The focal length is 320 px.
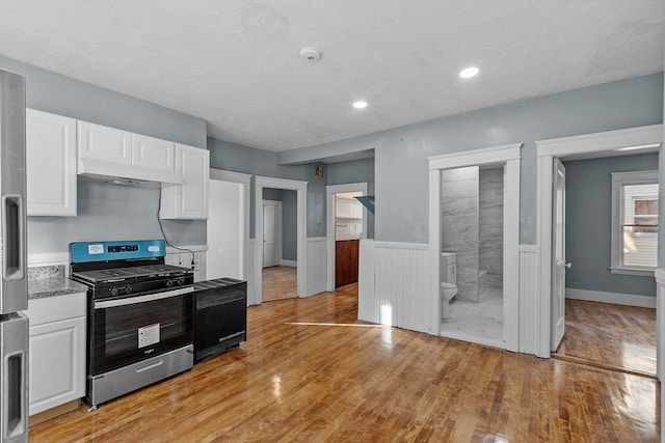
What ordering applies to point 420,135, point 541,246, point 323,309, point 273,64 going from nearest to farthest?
1. point 273,64
2. point 541,246
3. point 420,135
4. point 323,309

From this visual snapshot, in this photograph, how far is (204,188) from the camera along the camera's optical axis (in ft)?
11.3

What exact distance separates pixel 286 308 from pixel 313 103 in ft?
10.2

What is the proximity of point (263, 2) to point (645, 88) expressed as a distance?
124 inches

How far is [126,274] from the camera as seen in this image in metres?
2.56

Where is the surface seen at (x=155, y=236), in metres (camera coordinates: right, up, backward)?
(-1.81, -0.15, -3.30)

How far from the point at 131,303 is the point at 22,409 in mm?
1550

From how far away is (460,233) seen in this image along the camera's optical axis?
5.63 meters

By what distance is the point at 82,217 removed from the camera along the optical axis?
2.78 m

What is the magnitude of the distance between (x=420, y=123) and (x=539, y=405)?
302cm

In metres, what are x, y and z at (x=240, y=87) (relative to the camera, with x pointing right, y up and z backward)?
(-0.84, 1.22, -2.95)

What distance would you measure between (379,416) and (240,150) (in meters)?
4.04

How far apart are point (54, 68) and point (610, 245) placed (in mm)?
7494

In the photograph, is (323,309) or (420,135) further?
(323,309)

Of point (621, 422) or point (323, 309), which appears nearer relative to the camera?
point (621, 422)

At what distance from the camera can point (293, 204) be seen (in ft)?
29.8

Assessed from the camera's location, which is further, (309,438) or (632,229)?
(632,229)

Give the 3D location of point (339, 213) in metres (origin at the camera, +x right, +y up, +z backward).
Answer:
(0.17, 0.20, -7.91)

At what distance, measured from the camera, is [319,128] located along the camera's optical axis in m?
4.19

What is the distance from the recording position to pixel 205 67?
2578mm

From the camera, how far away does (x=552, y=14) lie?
192 cm

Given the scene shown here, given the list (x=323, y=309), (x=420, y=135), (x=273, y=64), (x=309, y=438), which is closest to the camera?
(x=309, y=438)

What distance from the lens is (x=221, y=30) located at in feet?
6.81
